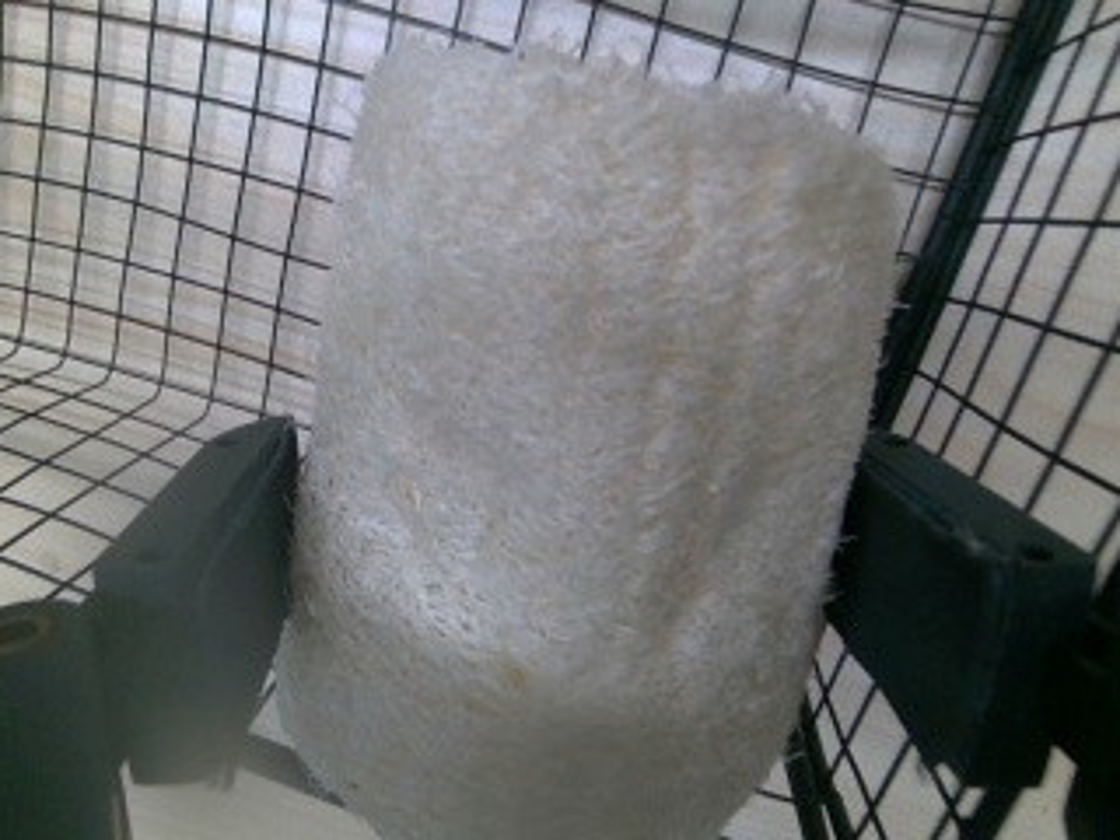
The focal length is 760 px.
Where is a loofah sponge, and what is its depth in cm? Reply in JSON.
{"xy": [610, 306], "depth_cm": 6.3}
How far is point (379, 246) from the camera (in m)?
0.07
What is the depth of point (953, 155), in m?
0.13
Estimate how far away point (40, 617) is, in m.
0.06
